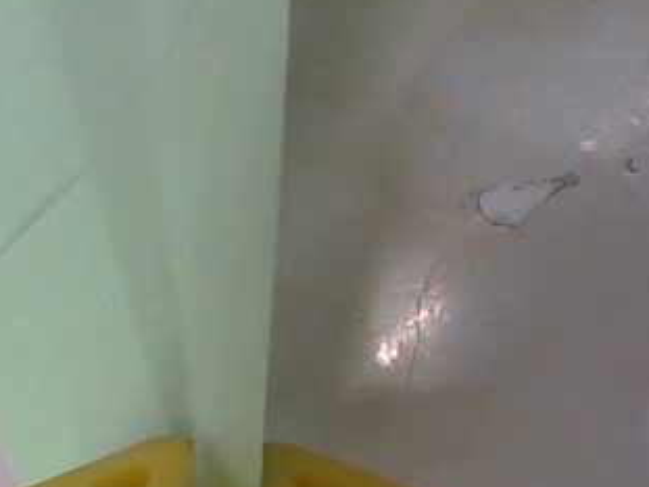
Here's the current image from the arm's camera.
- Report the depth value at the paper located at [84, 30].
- approximately 0.116 meters
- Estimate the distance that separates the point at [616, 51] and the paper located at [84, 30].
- approximately 0.073 meters
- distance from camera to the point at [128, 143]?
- approximately 0.115 meters
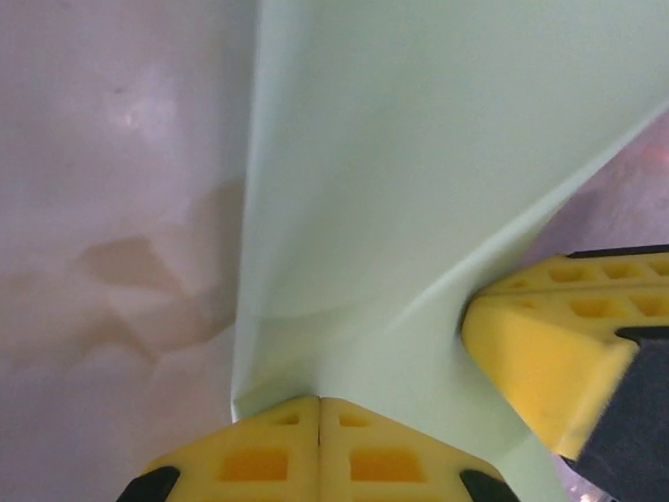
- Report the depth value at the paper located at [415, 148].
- approximately 0.088 meters
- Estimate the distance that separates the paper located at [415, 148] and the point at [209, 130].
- approximately 0.041 meters
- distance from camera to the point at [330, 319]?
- approximately 0.088 meters
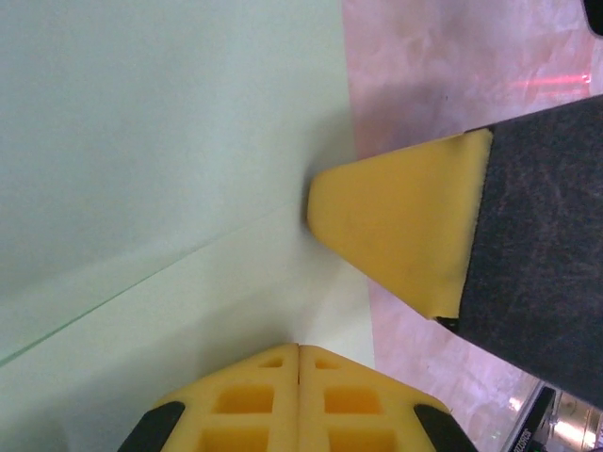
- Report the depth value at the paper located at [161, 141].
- approximately 0.063 meters
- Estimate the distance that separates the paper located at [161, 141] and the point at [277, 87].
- approximately 0.028 meters
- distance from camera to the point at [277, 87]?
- approximately 0.078 meters
